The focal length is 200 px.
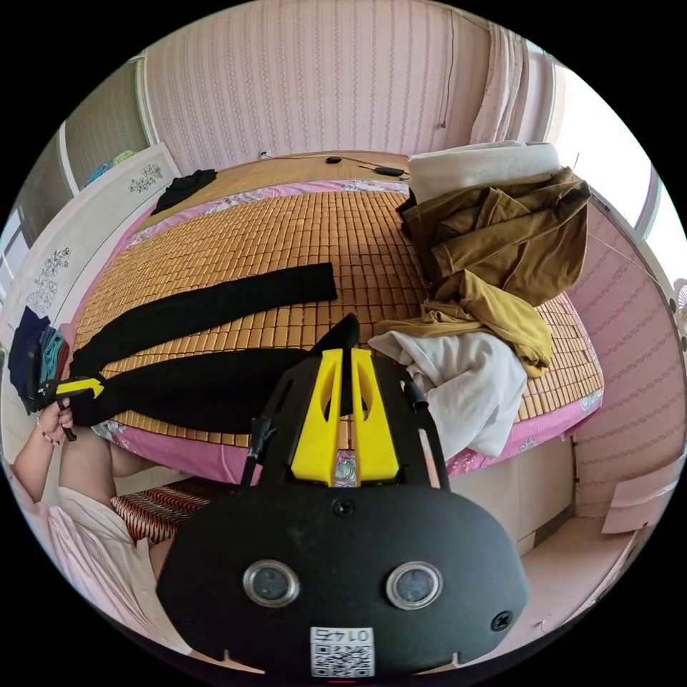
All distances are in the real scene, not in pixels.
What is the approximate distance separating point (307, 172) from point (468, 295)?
125.8 centimetres

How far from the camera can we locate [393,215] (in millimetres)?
615

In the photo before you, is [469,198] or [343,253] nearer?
[469,198]

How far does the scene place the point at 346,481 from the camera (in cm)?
28.1

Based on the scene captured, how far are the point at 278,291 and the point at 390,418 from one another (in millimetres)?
432

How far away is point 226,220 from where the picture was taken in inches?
26.15

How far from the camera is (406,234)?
1.798ft

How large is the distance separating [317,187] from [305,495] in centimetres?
109.2

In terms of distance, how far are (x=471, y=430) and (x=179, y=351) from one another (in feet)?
1.942

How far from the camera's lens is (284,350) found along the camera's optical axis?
362mm

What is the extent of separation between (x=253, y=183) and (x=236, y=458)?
4.474ft

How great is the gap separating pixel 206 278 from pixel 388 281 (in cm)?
51.1

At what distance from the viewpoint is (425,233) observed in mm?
263

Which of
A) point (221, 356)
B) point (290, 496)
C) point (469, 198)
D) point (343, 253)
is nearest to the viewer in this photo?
point (290, 496)

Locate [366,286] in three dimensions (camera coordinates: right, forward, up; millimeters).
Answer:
(59, 446, 148)

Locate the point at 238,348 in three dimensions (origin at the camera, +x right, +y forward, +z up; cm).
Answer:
(-20.8, 38.0, 0.6)

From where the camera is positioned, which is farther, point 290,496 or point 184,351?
point 184,351

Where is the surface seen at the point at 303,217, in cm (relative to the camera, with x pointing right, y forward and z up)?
(-13.4, 61.6, 47.1)

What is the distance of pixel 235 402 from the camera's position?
321 millimetres

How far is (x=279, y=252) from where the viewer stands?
52.3 centimetres

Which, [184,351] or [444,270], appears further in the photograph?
[184,351]

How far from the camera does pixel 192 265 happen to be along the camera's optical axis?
1.743 feet

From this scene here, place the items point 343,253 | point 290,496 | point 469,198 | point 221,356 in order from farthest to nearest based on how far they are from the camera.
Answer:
point 343,253, point 221,356, point 469,198, point 290,496
